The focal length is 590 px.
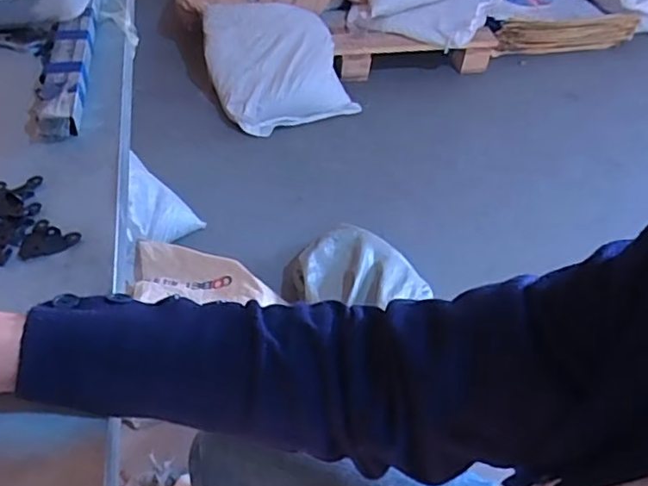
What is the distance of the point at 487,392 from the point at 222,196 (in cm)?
141.8

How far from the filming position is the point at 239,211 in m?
1.644

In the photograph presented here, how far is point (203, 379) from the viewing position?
32.2 cm

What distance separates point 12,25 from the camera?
57.2 centimetres

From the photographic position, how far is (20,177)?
44.7 centimetres

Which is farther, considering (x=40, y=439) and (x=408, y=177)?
(x=408, y=177)

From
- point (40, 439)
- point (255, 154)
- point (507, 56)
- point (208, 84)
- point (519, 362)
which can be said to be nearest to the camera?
point (519, 362)

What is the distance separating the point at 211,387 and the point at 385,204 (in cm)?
150.9

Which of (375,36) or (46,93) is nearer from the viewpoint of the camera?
(46,93)

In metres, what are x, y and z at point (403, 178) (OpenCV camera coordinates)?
(0.255, -0.208, 1.908)

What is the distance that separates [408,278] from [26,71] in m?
1.008

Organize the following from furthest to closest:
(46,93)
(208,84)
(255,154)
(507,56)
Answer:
(507,56) → (208,84) → (255,154) → (46,93)

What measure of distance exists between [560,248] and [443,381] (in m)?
1.659

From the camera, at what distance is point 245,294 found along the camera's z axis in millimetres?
1309

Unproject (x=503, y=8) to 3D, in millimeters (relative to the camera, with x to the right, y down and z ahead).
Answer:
(781, -1024, 2580)

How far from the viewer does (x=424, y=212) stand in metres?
1.830

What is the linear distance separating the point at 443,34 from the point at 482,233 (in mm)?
768

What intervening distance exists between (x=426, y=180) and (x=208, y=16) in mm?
864

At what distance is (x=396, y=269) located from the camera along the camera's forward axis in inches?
56.10

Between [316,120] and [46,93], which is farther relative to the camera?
[316,120]

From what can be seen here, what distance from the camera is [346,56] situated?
2040 millimetres

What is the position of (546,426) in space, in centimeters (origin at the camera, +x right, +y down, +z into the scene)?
(10.3, 8.4, 28.0)

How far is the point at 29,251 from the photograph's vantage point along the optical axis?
401 mm
